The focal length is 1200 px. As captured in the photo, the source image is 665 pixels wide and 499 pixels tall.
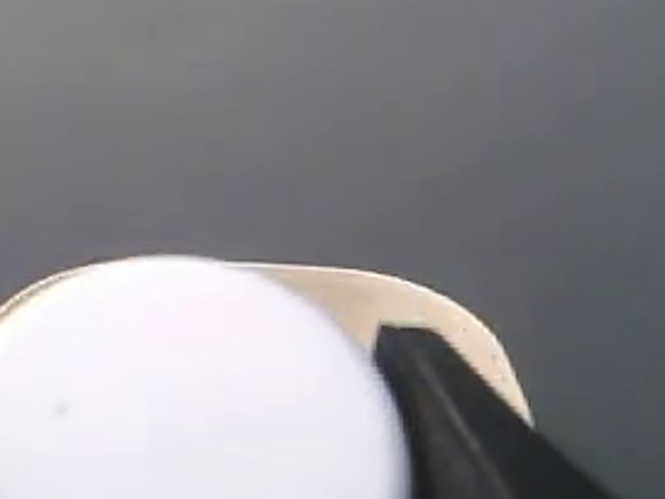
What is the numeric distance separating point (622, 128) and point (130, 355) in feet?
2.21

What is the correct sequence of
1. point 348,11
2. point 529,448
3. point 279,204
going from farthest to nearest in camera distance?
point 279,204 > point 348,11 > point 529,448

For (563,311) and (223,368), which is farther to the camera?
(563,311)

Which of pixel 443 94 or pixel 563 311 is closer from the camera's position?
pixel 443 94

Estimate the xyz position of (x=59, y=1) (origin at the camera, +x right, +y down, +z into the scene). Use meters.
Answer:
(-0.162, -0.147, 0.699)

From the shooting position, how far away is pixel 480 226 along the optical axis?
773 millimetres

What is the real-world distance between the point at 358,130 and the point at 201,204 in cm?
11.2

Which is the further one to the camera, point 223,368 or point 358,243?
point 358,243

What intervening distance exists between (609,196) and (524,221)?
0.05 meters

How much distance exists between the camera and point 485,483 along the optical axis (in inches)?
3.54

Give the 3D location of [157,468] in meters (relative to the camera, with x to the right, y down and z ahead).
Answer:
(-0.013, 0.016, 0.091)

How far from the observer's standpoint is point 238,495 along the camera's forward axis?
0.290 feet

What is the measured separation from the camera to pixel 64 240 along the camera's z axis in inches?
30.81

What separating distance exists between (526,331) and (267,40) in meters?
0.26

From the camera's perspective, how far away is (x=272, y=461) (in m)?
0.09

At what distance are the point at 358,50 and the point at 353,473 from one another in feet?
2.09

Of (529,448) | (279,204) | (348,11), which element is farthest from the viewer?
(279,204)

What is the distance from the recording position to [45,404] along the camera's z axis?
93mm

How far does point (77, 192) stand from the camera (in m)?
0.76

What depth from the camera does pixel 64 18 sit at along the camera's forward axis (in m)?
0.70

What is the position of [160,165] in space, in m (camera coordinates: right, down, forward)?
(-0.108, -0.052, 0.755)

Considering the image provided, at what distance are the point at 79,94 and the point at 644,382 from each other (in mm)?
407

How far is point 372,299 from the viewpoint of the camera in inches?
17.82
